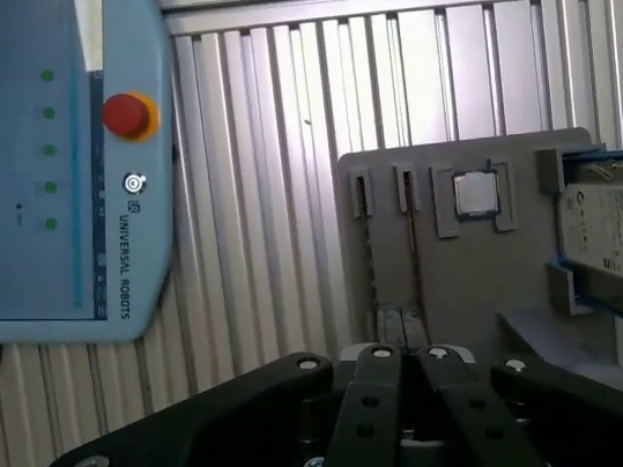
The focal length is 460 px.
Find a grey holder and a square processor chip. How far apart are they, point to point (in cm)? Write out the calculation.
Grey holder: at (492, 272), depth ≈ 37.3 cm
Square processor chip: at (477, 193), depth ≈ 35.9 cm
Gap across the image ≈ 6.6 cm
Depth gap = 37.3 - 35.9 = 1.4 cm
Total distance = sqrt(gap across the image^2 + depth gap^2) = sqrt(6.6^2 + 1.4^2) = 6.7 cm
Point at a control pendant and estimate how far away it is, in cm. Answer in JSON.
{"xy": [65, 143], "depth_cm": 33.9}
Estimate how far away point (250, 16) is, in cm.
36.6
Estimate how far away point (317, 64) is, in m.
0.37
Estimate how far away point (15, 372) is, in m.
0.38
